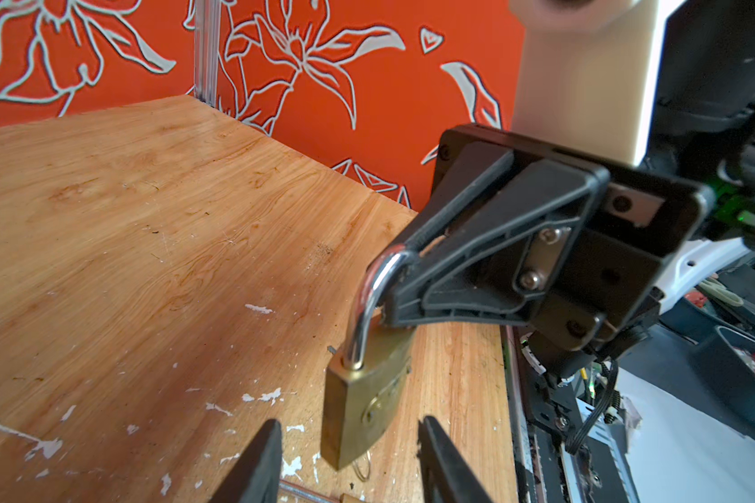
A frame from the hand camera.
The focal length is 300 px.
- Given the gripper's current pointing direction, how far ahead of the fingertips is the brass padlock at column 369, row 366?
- 14 mm
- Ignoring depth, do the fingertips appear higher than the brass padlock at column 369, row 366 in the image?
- no
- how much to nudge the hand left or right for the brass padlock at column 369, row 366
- 8 mm right
